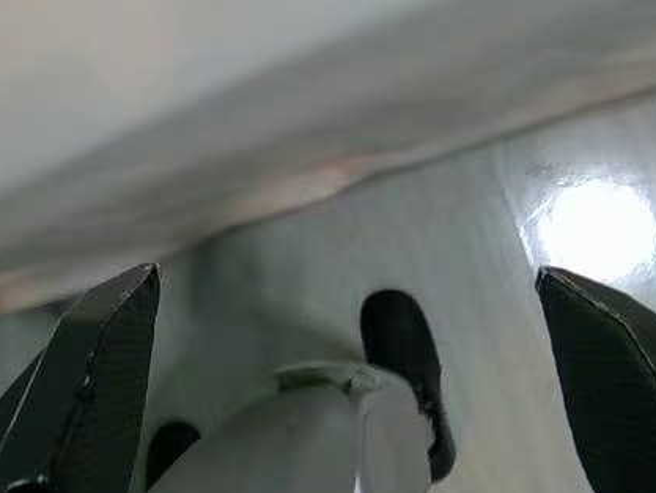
less depth (the spot at pixel 203,30 vs the spot at pixel 340,232): the spot at pixel 203,30
extra camera distance the spot at pixel 280,133 compared to the spot at pixel 307,74: 5 centimetres
the spot at pixel 579,207 camera range: 62 centimetres
Euclidean the spot at pixel 321,71–the spot at pixel 579,207: 45 centimetres
deeper object, the spot at pixel 523,386 vs the spot at pixel 321,71: the spot at pixel 523,386
